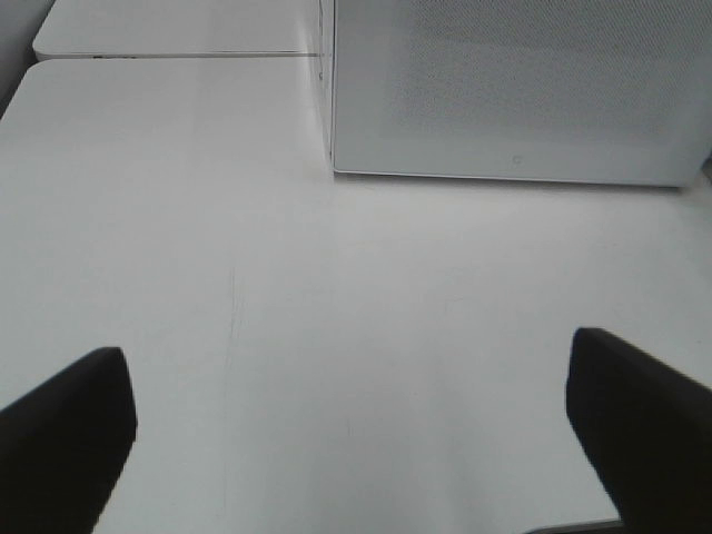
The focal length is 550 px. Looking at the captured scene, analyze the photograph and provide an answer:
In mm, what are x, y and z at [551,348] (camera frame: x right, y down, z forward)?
(150, 81, 420)

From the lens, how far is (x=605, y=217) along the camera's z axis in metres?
0.519

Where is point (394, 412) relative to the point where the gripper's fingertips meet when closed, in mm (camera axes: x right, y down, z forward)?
(28, 86, 262)

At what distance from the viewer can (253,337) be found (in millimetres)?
419

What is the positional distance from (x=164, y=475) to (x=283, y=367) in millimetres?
103

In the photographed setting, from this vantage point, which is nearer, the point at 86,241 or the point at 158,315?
the point at 158,315

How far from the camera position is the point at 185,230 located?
0.492 metres

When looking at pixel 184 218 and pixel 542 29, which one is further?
pixel 184 218

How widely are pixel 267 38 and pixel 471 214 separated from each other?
1.288 ft

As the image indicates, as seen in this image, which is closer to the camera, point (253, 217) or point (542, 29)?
point (542, 29)

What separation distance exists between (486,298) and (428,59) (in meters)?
0.201

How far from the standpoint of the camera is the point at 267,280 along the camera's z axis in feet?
1.497

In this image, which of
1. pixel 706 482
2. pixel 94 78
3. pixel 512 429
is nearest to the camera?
pixel 706 482

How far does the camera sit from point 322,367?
40.4 cm

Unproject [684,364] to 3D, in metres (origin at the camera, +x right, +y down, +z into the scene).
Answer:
(0.248, 0.091, 0.416)

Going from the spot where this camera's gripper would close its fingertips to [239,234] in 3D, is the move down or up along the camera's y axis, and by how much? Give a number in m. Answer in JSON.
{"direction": "up", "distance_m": 0.039}

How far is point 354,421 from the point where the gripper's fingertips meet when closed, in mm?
272

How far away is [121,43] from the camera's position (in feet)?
2.315

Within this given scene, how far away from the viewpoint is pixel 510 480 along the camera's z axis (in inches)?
13.93

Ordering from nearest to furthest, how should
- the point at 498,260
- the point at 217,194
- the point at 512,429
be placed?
the point at 512,429, the point at 498,260, the point at 217,194

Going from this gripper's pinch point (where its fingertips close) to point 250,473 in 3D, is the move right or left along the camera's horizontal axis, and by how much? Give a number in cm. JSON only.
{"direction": "left", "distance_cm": 6.6}

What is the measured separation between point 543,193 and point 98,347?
416 mm

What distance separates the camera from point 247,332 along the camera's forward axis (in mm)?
423

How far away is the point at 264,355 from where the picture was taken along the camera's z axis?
0.409 m

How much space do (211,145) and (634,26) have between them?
1.326 feet

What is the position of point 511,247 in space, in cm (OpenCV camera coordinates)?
(14.0, 0.4, 49.0)

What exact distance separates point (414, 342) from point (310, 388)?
0.087 m
